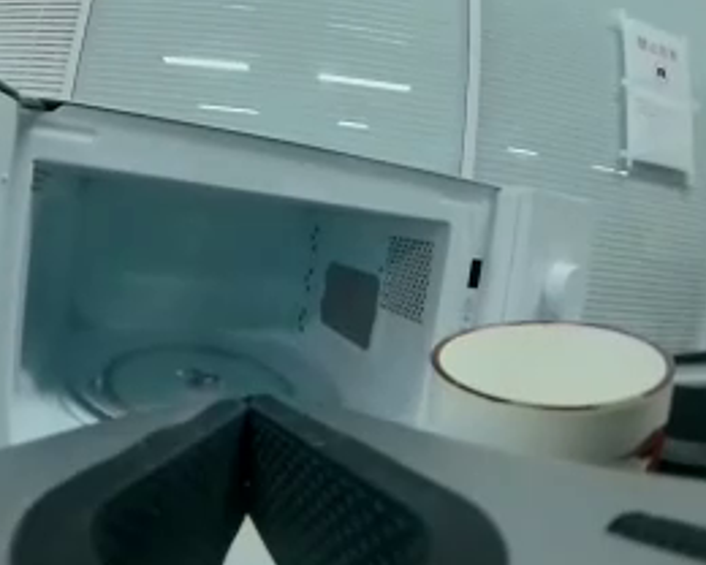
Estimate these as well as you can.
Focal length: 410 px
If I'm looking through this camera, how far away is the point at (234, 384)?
37.2 cm
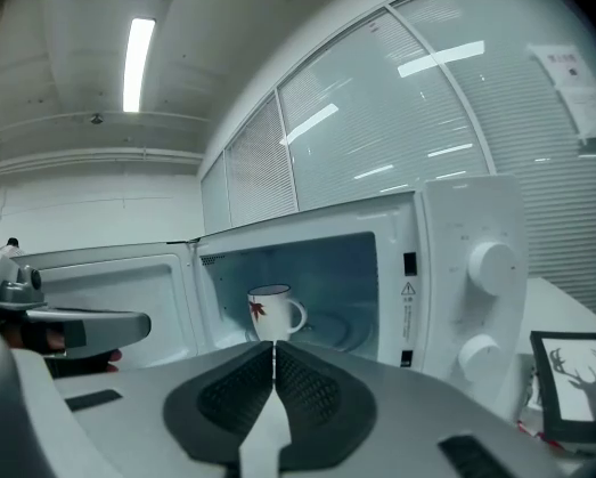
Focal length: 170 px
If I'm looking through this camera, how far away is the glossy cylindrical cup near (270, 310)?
25.0 cm
